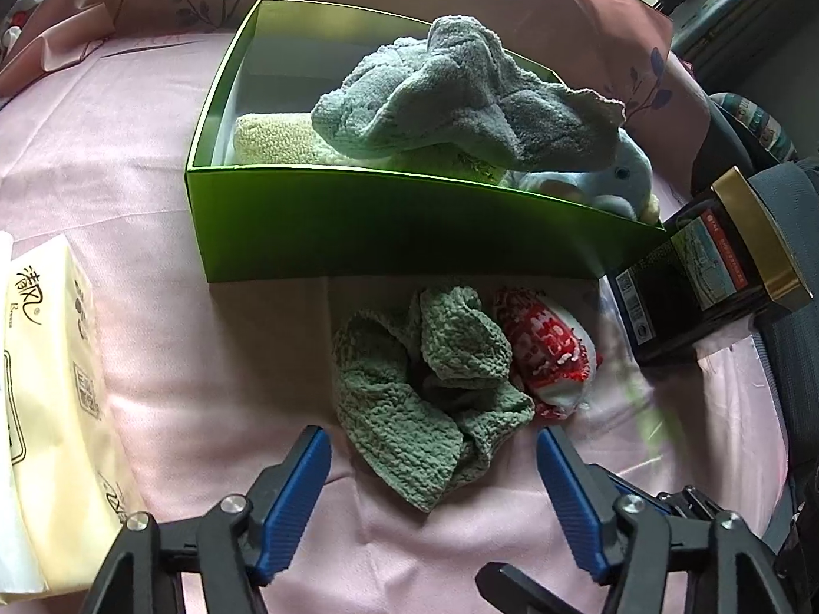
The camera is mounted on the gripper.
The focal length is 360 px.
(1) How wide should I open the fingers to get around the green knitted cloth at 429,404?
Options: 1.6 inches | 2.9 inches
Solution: 2.9 inches
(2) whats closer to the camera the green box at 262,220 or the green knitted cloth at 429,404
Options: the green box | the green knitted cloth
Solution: the green box
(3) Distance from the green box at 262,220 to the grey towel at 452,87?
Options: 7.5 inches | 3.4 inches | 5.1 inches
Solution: 3.4 inches
